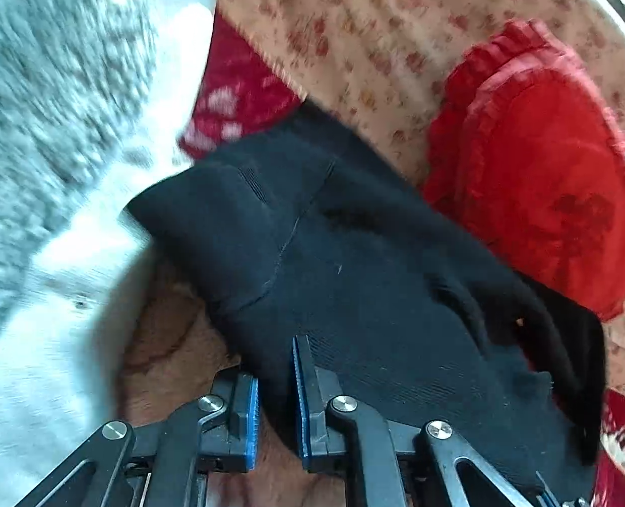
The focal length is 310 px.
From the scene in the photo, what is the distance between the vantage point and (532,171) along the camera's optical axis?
10.36 inches

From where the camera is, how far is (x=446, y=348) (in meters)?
0.170

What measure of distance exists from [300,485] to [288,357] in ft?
0.242

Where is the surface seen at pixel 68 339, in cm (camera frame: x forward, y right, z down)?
(9.8, -10.3, 3.5)

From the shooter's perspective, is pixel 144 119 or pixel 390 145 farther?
pixel 390 145

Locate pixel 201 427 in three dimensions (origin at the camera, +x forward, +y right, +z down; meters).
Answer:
(0.066, -0.027, 0.044)

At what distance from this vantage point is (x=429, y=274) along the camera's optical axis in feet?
0.661

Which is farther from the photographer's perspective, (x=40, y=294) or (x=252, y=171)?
(x=252, y=171)

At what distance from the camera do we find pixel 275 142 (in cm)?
21.2

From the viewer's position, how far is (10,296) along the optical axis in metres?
0.085

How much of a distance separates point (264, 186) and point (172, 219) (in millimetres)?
75

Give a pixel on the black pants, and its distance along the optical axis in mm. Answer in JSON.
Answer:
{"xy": [379, 285], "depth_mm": 182}

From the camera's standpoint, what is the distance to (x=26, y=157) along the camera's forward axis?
90 mm

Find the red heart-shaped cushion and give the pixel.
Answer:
(550, 185)

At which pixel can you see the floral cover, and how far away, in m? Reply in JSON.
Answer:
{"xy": [354, 18], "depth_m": 0.329}

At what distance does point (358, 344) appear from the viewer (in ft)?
0.494

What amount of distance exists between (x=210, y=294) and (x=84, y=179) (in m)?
0.091

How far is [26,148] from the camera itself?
0.090 meters

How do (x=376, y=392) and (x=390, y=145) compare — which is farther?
(x=390, y=145)

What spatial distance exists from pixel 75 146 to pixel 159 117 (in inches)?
2.39
